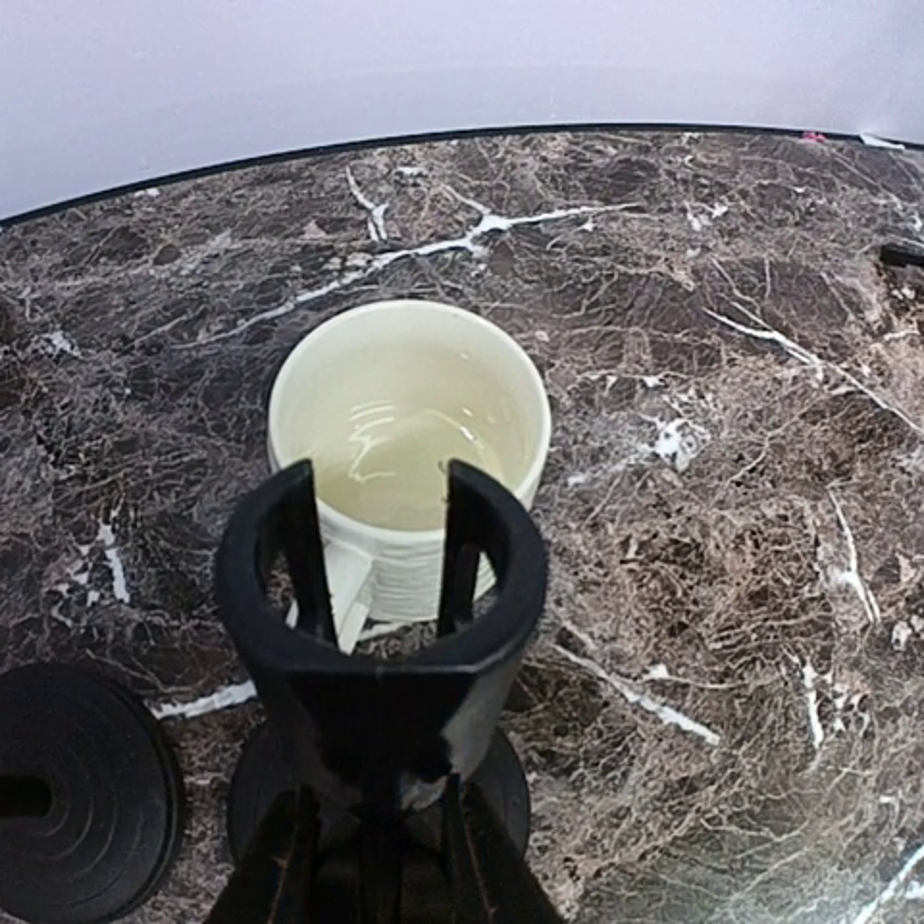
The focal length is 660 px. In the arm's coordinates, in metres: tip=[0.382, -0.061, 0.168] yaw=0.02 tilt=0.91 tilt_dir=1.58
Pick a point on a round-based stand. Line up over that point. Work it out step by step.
Round-based stand: at (79, 865)
Where the gripper would land: (381, 814)
Offset right in the image: about -0.114 m
Offset up in the image: about -0.033 m
Image right, in the arm's axes = (cos(yaw), sin(yaw)) = (cos(0.02), sin(0.02)) = (1.000, 0.020)
Image up, in the arm's axes = (-sin(yaw), cos(yaw)) = (-0.020, 1.000)
Move = offset right * image right + offset up * image up = -0.114 * (1.000, 0.020) + (-0.033) * (-0.020, 1.000) = (-0.113, -0.035) m
Target = tip + move = (0.382, -0.061) + (-0.113, -0.035) = (0.269, -0.096) m
Length of the move = sqrt((-0.113)^2 + (-0.035)^2) = 0.118 m
Lined up before moving (within 0.02 m)? 0.118 >= 0.02, so no
